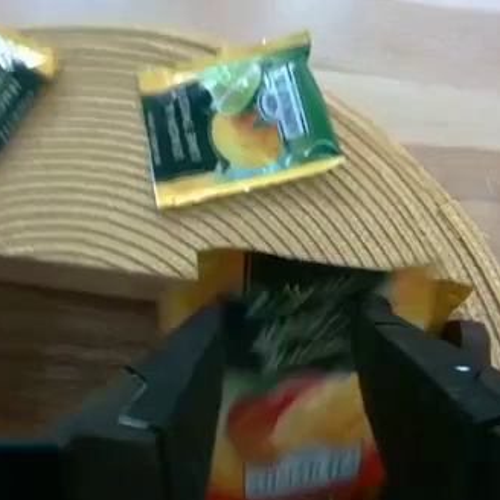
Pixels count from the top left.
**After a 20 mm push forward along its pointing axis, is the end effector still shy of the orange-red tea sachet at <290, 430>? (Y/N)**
N

